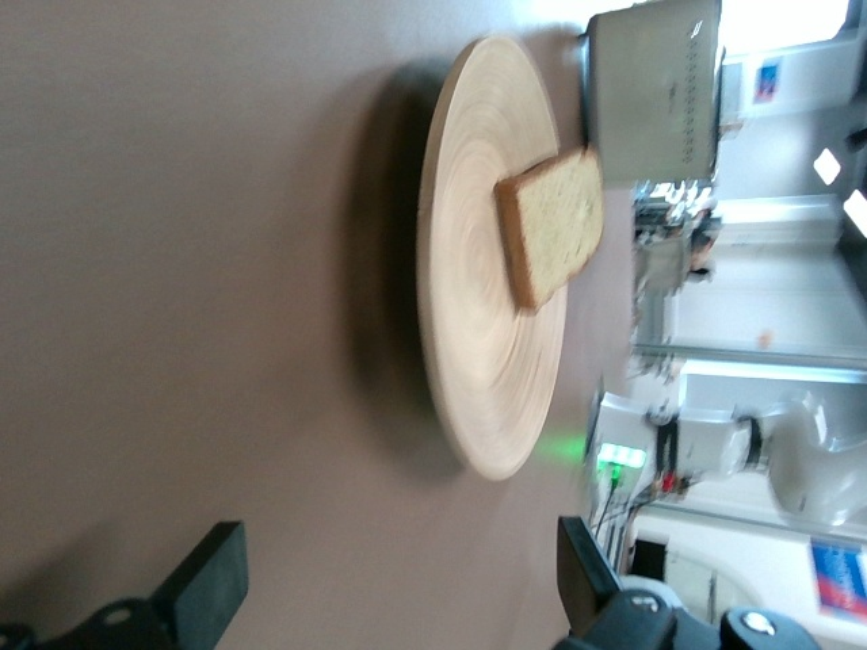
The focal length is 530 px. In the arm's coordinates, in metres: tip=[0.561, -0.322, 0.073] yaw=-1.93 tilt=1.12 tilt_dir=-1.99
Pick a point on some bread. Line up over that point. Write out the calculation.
Bread: at (549, 206)
Going straight down, the gripper lands at: (239, 490)
Gap right in the picture ≈ 0.301 m
Gap up in the picture ≈ 0.124 m
Picture right, in the arm's axes = (cos(yaw), sin(yaw)) = (cos(-1.93), sin(-1.93)) = (-0.352, -0.936)
Picture up, in the arm's axes = (-sin(yaw), cos(yaw)) = (0.936, -0.352)
Move = gap right × picture right + gap up × picture up = 0.301 × (-0.352, -0.936) + 0.124 × (0.936, -0.352) = (0.010, -0.325) m
New position = tip + move = (0.561, -0.322) + (0.010, -0.325) = (0.571, -0.647) m
Distance to move = √(0.010² + (-0.325)²) = 0.325 m
Lined up already (within 0.02 m)? 0.325 ≥ 0.02, so no
